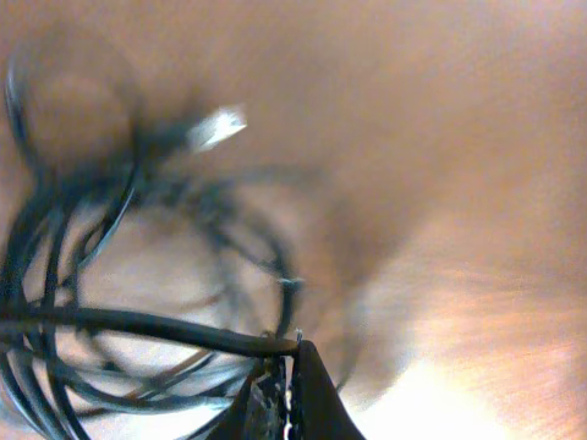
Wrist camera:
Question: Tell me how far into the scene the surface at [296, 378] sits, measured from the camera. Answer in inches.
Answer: It's about 2.9in away.

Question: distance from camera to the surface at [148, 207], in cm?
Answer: It's 20.1cm away.

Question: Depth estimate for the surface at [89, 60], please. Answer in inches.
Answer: Its depth is about 7.0in.

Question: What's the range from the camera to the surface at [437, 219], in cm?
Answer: About 34.9cm from the camera.

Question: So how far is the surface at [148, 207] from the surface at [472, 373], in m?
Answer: About 0.390m.

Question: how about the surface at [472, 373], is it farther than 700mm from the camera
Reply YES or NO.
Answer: NO

